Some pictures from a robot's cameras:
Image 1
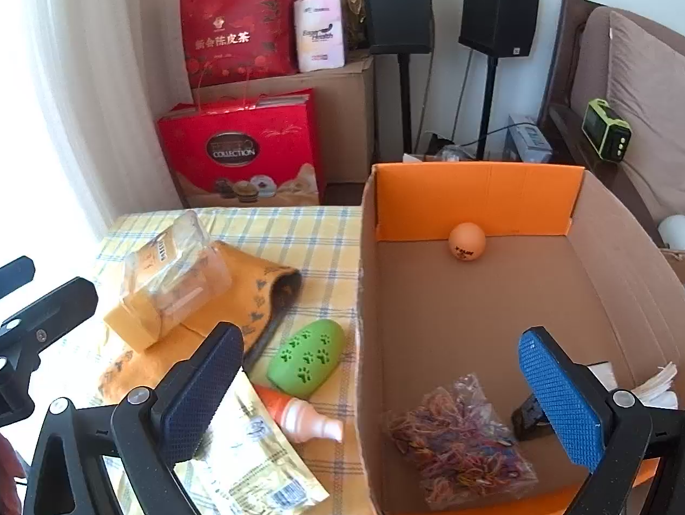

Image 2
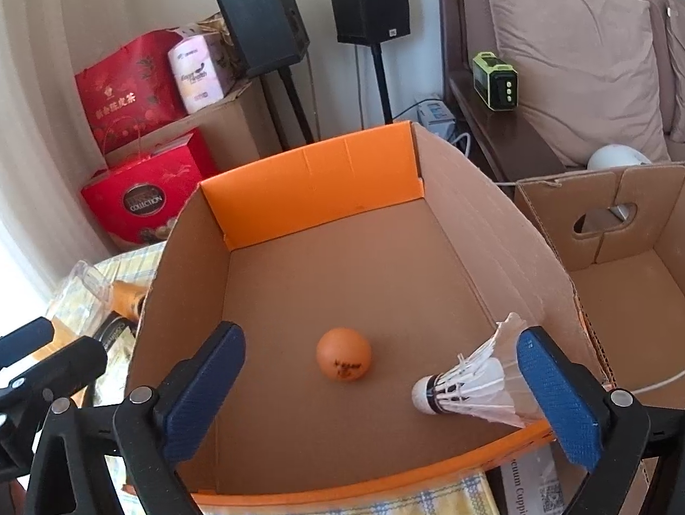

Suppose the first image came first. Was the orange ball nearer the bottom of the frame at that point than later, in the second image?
no

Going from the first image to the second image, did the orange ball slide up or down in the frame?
down

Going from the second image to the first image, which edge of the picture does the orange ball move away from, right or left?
left

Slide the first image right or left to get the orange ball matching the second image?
left

